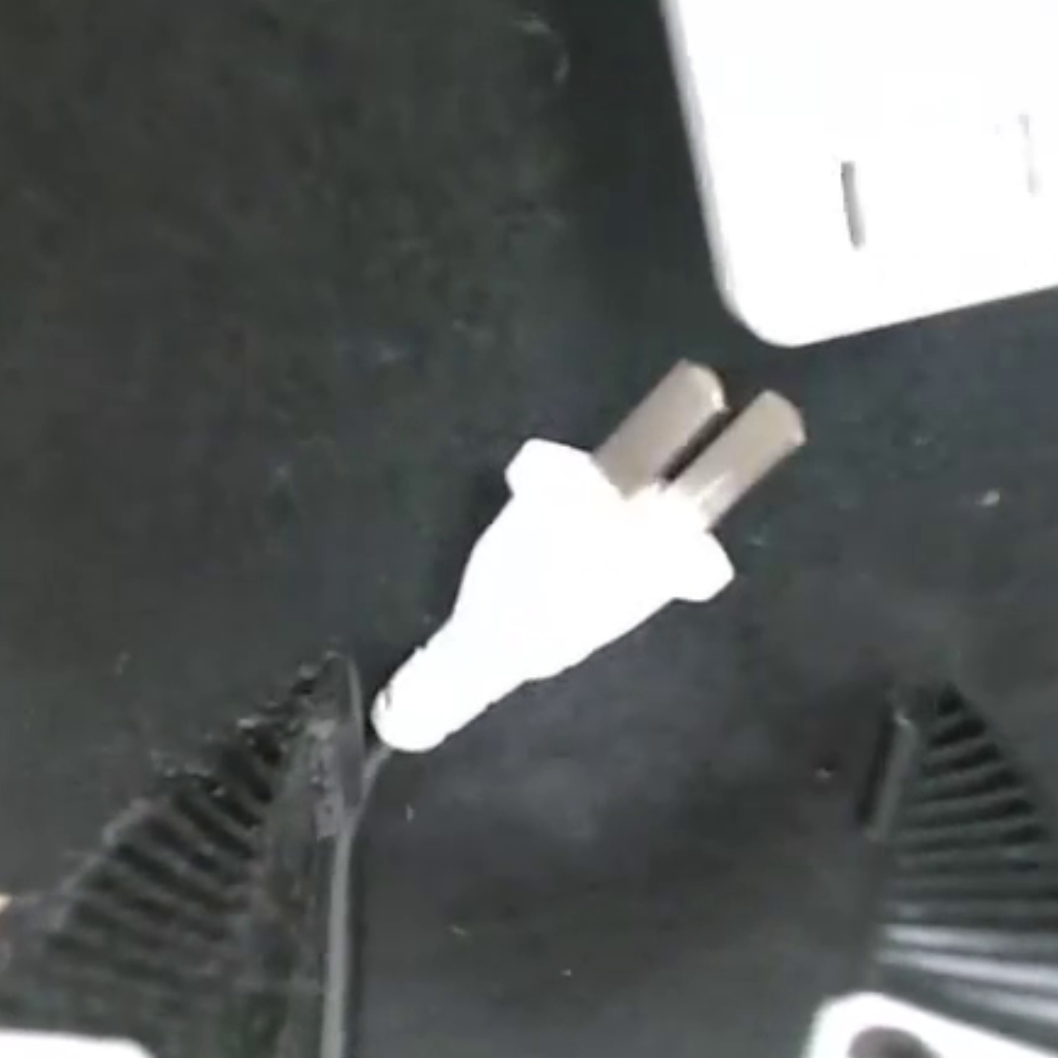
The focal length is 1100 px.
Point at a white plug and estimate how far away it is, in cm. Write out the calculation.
Position in the image: (613, 566)
Opposite edges: (521, 450), (620, 634)
Span in pixels = √((620 - 521)² + (634 - 450)²) = 209 px
Physical span ≈ 2.3 cm
Distance = focal length × physical span / span in pixels = 1100 × 2.3 / 209 = 12.1 cm
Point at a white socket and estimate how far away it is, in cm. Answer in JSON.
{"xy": [917, 149], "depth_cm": 8.1}
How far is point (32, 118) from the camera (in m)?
0.100
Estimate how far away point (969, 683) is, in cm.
12.4
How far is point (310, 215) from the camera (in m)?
0.103
